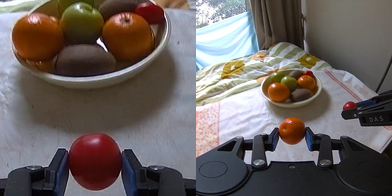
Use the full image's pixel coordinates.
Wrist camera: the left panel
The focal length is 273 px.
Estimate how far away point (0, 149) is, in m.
0.27
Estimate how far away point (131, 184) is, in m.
0.10
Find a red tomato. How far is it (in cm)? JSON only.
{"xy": [94, 161], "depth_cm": 13.0}
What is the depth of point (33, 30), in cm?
29.4
